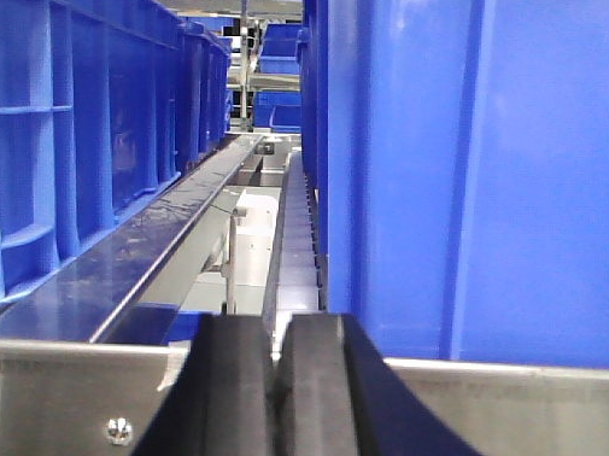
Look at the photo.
Order the spot at pixel (169, 258) and the spot at pixel (113, 398) by distance to the camera: which is closest? Return JSON. Answer: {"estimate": "spot at pixel (113, 398)"}
Guess how far the spot at pixel (6, 153) is from the lens. Use cm. Return JSON. Answer: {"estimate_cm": 25}
As seen in the photo, which lies farther from the camera: the spot at pixel (527, 386) or the spot at pixel (589, 79)? Return JSON. Answer: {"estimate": "spot at pixel (527, 386)"}
